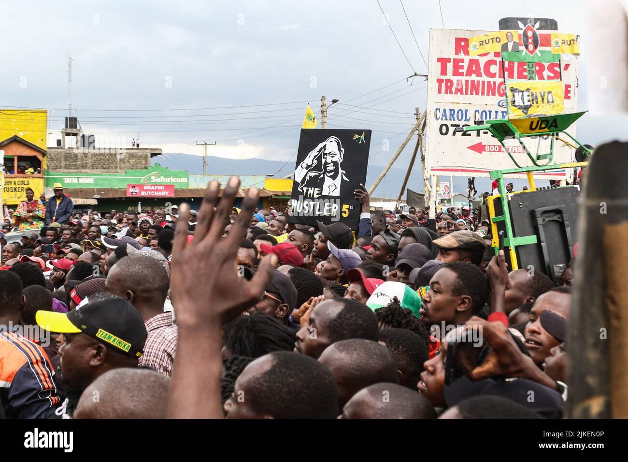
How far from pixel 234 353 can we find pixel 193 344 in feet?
6.31

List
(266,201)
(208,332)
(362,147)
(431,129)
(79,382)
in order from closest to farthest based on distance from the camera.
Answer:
(208,332) < (79,382) < (362,147) < (431,129) < (266,201)

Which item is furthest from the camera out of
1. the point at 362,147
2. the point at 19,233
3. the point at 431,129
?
the point at 431,129

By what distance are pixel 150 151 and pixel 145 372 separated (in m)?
56.8

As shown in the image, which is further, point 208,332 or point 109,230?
point 109,230

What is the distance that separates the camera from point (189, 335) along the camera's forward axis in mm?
1510

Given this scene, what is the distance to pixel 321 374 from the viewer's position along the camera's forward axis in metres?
2.11

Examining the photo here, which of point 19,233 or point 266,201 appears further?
point 266,201

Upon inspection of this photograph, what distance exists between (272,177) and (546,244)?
4808cm

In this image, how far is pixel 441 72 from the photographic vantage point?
14453 mm

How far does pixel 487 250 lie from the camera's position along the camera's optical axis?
6.37m

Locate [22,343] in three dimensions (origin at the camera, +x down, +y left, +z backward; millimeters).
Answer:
(591, 1533, -3299)

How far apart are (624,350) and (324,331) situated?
2466mm

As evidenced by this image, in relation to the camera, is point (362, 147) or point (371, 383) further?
point (362, 147)

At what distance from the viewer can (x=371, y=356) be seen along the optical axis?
2662 mm

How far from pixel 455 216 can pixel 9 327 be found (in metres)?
17.6

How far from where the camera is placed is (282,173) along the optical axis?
67.6 metres

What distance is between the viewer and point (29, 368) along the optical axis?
3209 millimetres

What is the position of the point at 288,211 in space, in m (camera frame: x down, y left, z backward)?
(-0.26, 0.35, -8.50)

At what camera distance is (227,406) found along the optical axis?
224 cm

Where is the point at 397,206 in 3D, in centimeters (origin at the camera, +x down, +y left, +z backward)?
(-114, -382, -2875)

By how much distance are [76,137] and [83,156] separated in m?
12.7

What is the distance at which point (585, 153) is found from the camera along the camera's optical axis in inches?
239
